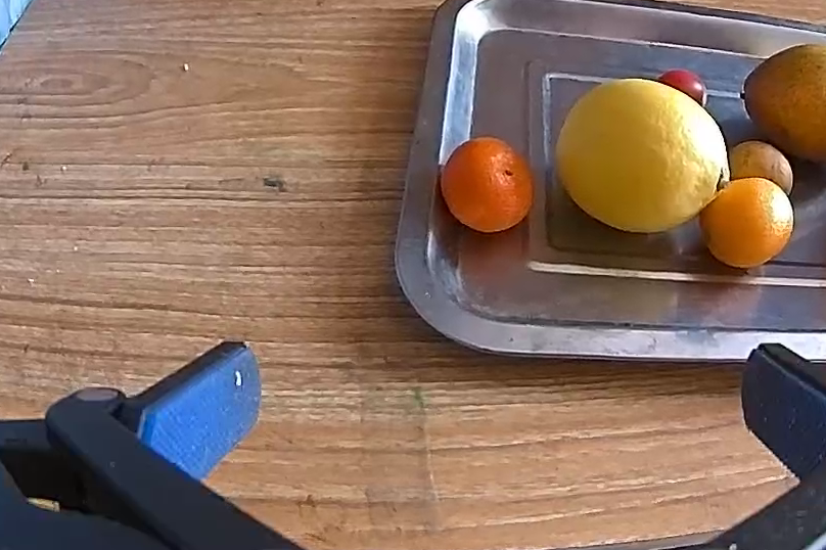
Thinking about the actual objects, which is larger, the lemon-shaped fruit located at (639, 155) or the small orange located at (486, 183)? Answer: the lemon-shaped fruit
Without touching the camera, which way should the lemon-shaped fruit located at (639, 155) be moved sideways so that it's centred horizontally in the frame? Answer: left
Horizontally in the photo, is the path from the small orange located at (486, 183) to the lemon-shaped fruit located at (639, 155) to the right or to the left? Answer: right
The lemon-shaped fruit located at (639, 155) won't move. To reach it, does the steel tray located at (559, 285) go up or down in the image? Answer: up
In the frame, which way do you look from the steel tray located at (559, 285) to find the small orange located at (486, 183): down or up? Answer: up
